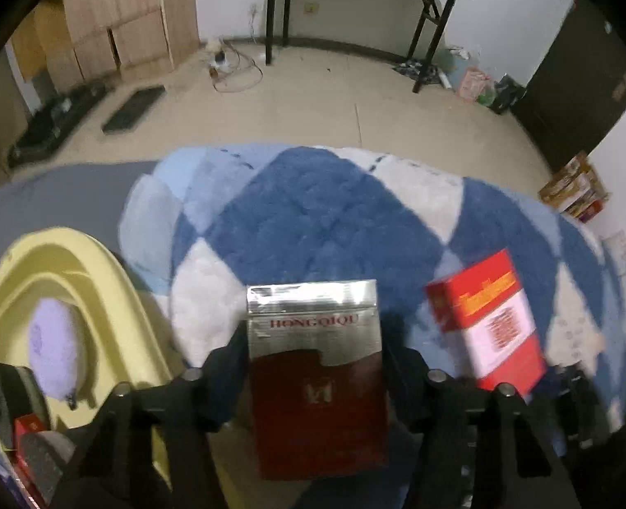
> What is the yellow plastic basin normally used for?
Holding water or washing things
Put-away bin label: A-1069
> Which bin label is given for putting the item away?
A-1069
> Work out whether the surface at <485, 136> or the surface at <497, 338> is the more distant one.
surface at <485, 136>
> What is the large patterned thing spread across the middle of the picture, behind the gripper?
A blue and white quilt
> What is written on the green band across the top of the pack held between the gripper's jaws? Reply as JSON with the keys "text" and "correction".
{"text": "HONGQIQU", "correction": "The band is silver, not green."}
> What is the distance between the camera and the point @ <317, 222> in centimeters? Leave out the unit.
17.3
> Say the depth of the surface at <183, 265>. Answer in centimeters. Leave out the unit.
15.3
